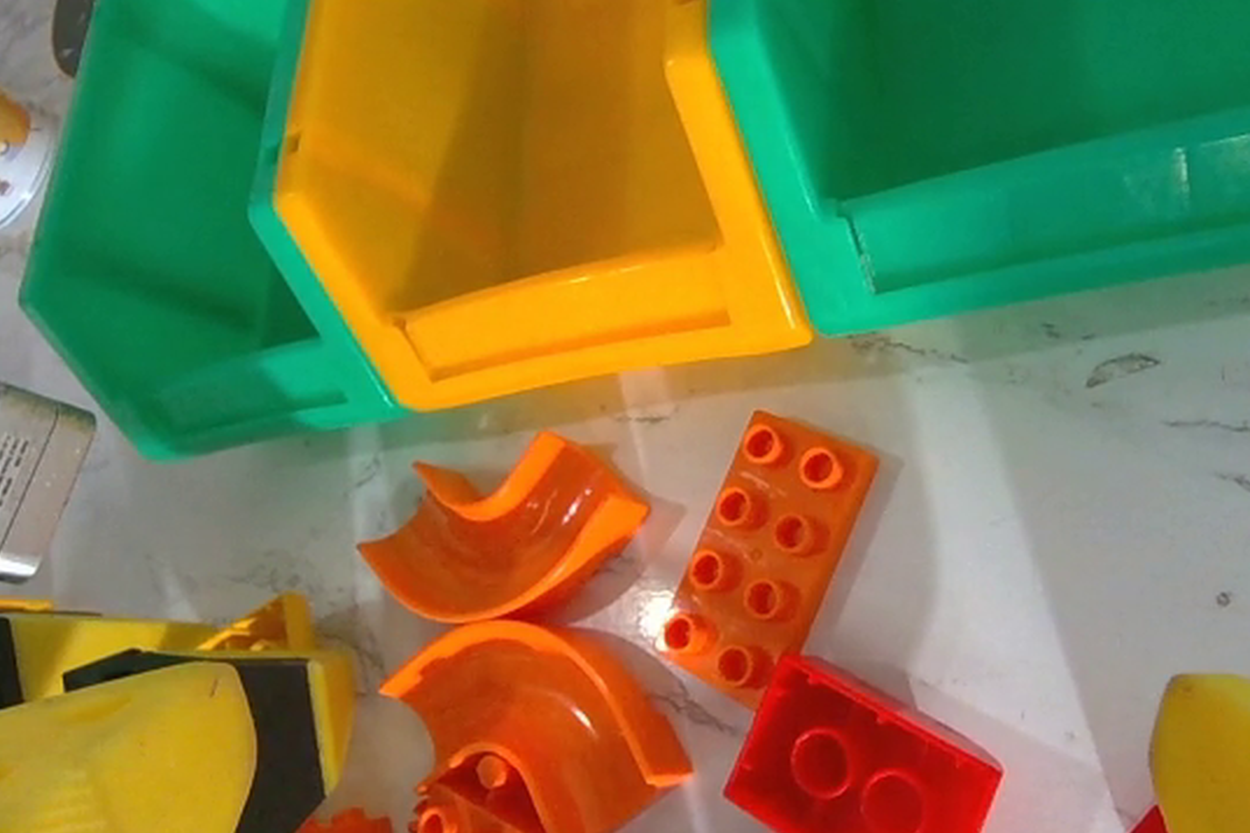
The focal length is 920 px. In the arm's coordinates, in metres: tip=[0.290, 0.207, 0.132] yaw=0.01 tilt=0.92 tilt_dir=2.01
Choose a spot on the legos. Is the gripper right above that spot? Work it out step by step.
Legos: at (768, 544)
Where the gripper would land: (966, 724)
Offset right in the image ≈ -0.042 m
Offset up in the image ≈ 0.039 m
Image right, in the arm's axes = (cos(yaw), sin(yaw)) = (cos(0.01), sin(0.01)) = (1.000, 0.010)
Image up, in the arm's axes = (-sin(yaw), cos(yaw)) = (-0.010, 1.000)
Move = offset right × image right + offset up × image up = -0.042 × (1.000, 0.010) + 0.039 × (-0.010, 1.000) = (-0.042, 0.039) m
Target = tip + move = (0.290, 0.207) + (-0.042, 0.039) = (0.248, 0.246) m
Distance to move = √((-0.042)² + 0.039²) = 0.057 m
Lined up (within 0.02 m)? 0.057 ≥ 0.02, so no
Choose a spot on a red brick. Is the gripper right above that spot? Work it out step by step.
Red brick: at (861, 778)
Where the gripper would land: (966, 724)
Offset right in the image ≈ -0.019 m
Offset up in the image ≈ -0.010 m
Image right, in the arm's axes = (cos(yaw), sin(yaw)) = (cos(0.01), sin(0.01)) = (1.000, 0.010)
Image up, in the arm's axes = (-sin(yaw), cos(yaw)) = (-0.010, 1.000)
Move = offset right × image right + offset up × image up = -0.019 × (1.000, 0.010) + (-0.010) × (-0.010, 1.000) = (-0.019, -0.010) m
Target = tip + move = (0.290, 0.207) + (-0.019, -0.010) = (0.271, 0.197) m
Distance to move = √((-0.019)² + (-0.010)²) = 0.021 m
Lined up (within 0.02 m)? 0.021 ≥ 0.02, so no
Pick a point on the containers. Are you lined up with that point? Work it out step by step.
Containers: at (581, 323)
Where the gripper would land: (966, 724)
Offset right in the image ≈ -0.076 m
Offset up in the image ≈ 0.092 m
Image right, in the arm's axes = (cos(yaw), sin(yaw)) = (cos(0.01), sin(0.01)) = (1.000, 0.010)
Image up, in the arm's axes = (-sin(yaw), cos(yaw)) = (-0.010, 1.000)
Move = offset right × image right + offset up × image up = -0.076 × (1.000, 0.010) + 0.092 × (-0.010, 1.000) = (-0.077, 0.091) m
Target = tip + move = (0.290, 0.207) + (-0.077, 0.091) = (0.213, 0.298) m
Distance to move = √((-0.077)² + 0.091²) = 0.119 m
Lined up (within 0.02 m)? 0.119 ≥ 0.02, so no
